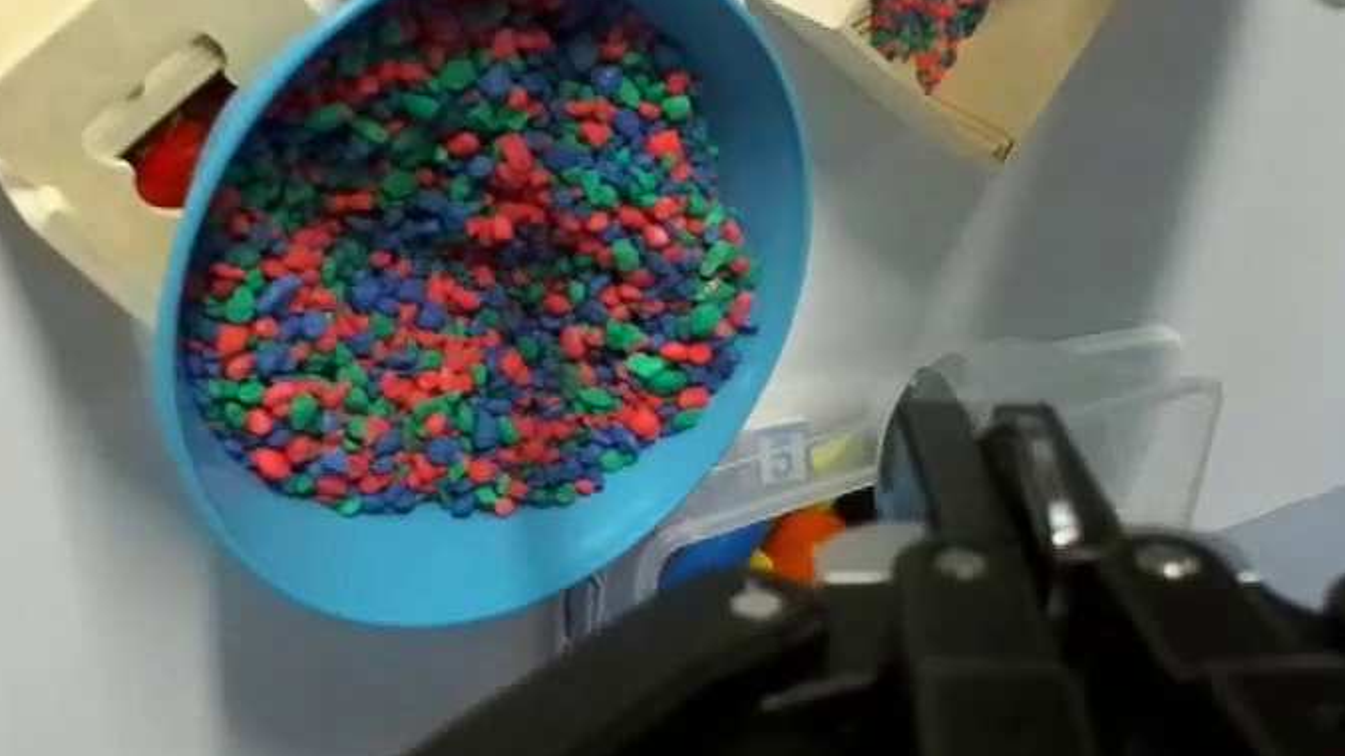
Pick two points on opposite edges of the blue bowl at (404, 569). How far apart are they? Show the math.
True size ≈ 17.2 cm
Edges: (194, 501), (775, 55)
Size in pixels = √((775 - 194)² + (501 - 55)²) = 732 px
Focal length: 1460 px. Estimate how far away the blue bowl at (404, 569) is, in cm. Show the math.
Depth = focal length · true size / size in pixels = 1460 · 17.2 / 732 = 34.3 cm
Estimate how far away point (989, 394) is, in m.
0.735
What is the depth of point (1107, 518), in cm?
13.9
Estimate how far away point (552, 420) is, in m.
0.399
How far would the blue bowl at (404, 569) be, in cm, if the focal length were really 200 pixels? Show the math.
Depth = focal length · true size / size in pixels = 200 · 17.2 / 732 = 4.7 cm
